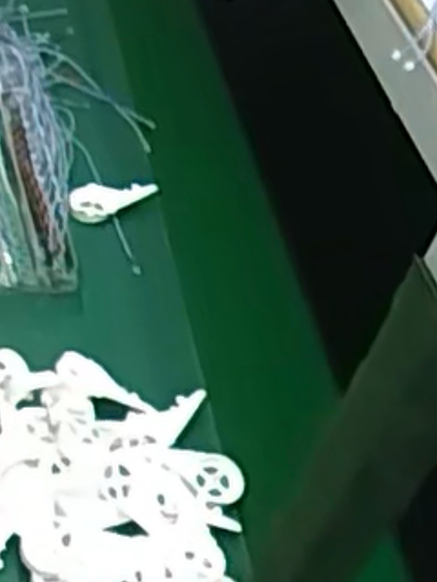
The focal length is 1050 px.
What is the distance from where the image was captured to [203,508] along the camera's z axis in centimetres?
87.0

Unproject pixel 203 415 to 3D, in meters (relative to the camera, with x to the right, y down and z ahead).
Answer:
(-0.014, 0.106, 0.912)

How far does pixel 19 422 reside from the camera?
0.84 metres

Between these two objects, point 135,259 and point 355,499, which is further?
point 135,259

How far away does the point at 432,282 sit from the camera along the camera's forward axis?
1.668ft

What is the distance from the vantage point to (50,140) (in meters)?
1.11

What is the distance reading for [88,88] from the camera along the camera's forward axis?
3.995 feet

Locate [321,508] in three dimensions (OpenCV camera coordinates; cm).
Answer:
(5.7, 12.2, 61.6)

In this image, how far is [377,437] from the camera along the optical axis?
1.868ft

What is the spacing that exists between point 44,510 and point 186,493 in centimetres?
13.1

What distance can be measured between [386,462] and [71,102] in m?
0.72

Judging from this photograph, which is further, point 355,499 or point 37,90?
point 37,90

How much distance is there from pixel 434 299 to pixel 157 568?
39.3 centimetres

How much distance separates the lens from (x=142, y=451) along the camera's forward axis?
34.59 inches

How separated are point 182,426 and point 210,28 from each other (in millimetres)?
1011

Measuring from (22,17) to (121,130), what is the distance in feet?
0.77

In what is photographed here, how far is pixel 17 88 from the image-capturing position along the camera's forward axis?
45.46 inches

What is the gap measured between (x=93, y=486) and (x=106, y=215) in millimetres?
334

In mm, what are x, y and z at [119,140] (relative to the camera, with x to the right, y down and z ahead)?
(-111, -169, 1162)

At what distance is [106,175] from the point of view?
3.680 ft
